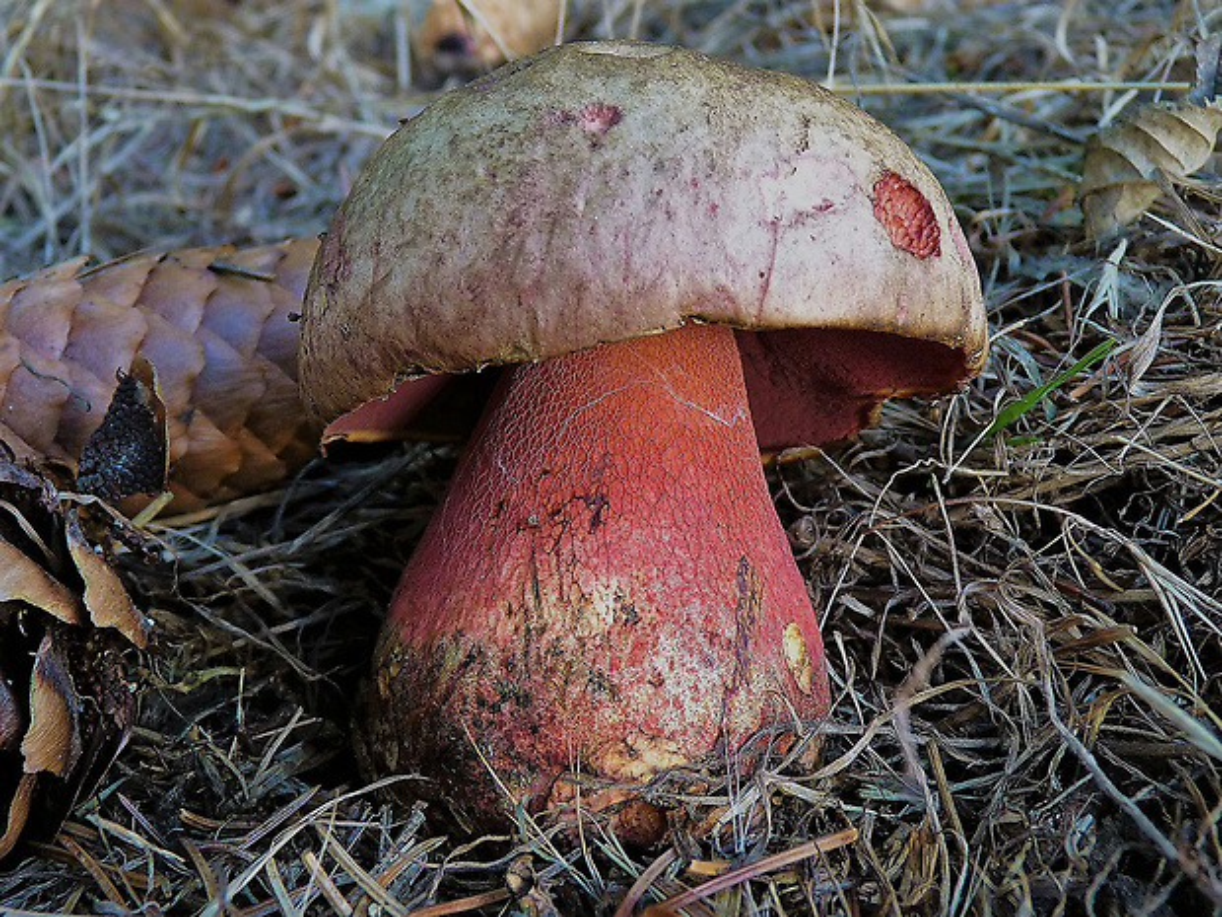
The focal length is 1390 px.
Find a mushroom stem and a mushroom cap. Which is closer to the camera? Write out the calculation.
Mushroom stem: pixel (598, 582), depth ≈ 21.3 cm
Mushroom cap: pixel (643, 237), depth ≈ 18.7 cm
Comparison: 18.7 < 21.3
Closer to the camera: mushroom cap
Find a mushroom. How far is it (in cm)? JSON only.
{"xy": [619, 397], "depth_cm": 22.3}
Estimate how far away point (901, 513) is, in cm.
25.2
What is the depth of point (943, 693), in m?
0.234
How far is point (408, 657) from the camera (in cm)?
22.3
